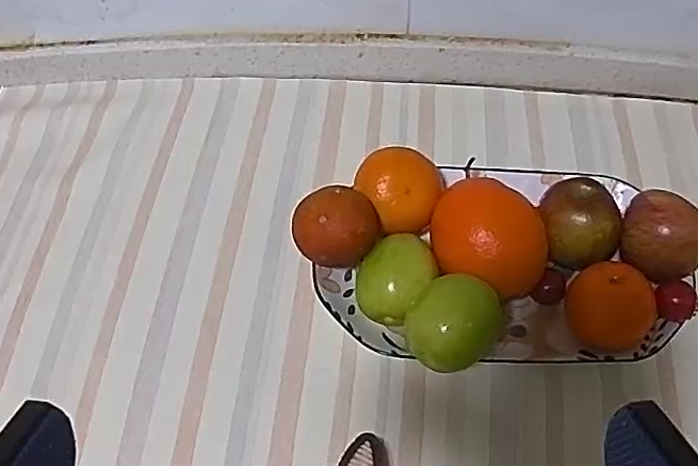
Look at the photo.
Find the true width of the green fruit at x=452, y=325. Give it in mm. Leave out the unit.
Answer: 52
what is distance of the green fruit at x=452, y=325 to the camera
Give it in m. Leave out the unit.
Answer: 0.360
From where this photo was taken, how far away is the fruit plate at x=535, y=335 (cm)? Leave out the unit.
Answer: 41.7
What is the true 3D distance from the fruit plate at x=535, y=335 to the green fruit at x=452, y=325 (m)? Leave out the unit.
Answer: 0.091
